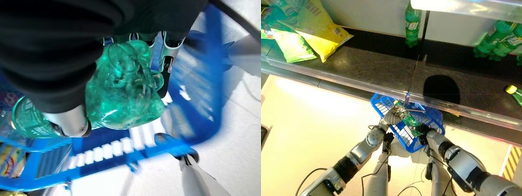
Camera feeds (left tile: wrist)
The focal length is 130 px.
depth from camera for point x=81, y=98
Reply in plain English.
Depth: 0.073 metres.
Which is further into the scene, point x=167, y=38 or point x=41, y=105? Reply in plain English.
Probably point x=167, y=38.
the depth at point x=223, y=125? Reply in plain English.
About 0.162 metres from the camera.
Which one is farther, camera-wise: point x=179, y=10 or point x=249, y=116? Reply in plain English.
The more distant is point x=249, y=116.
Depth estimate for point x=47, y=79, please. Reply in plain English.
Depth: 0.053 metres.
